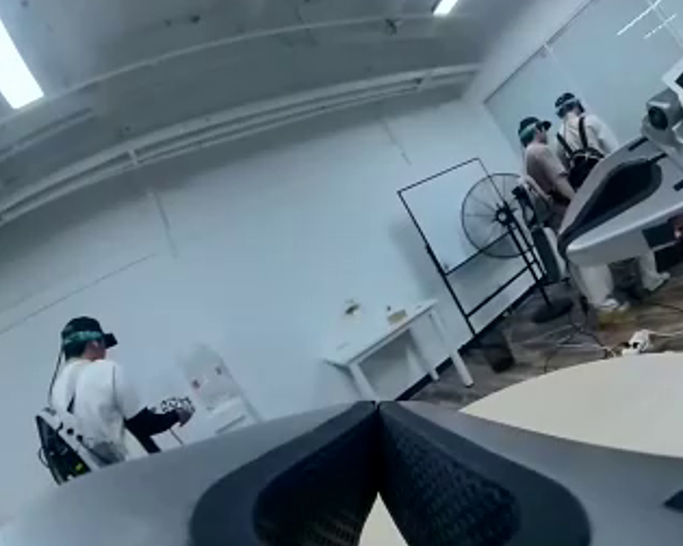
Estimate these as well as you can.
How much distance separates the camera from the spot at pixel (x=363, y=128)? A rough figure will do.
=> About 3.2 m.
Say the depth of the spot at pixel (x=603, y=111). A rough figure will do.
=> 2.3 m from the camera.
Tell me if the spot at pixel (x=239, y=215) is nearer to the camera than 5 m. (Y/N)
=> Y.
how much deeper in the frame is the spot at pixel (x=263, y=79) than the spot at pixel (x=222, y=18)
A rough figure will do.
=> It's 0.4 m deeper.
